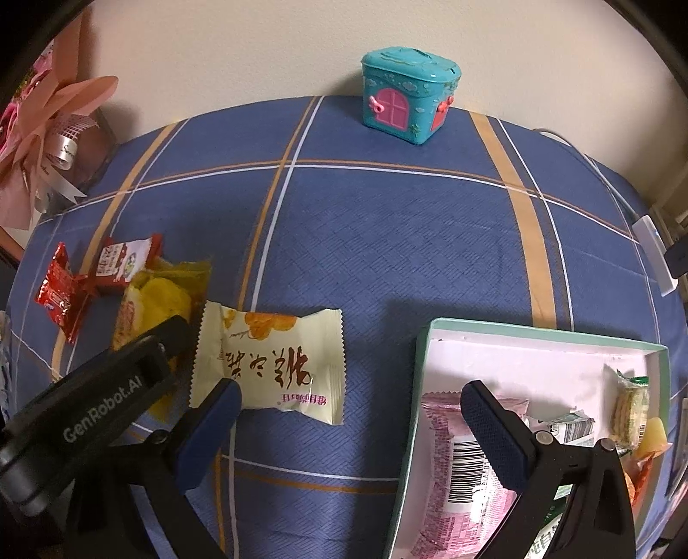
Along the optical axis, the teal toy house at [409, 99] lies beyond the cream pastry packet at [269, 366] by 4.6 cm.
Of the open box at [551, 333] and the point at [221, 105], the one with the larger depth is the point at [221, 105].
Between the point at [362, 350] and the pink barcoded packet at [467, 465], the nearer to the camera turns out to be the pink barcoded packet at [467, 465].
The camera depth at the point at [440, 452] is 10.3 cm.
Weighing the point at [228, 489] against the point at [345, 145] for camera distance, the nearer is the point at [228, 489].
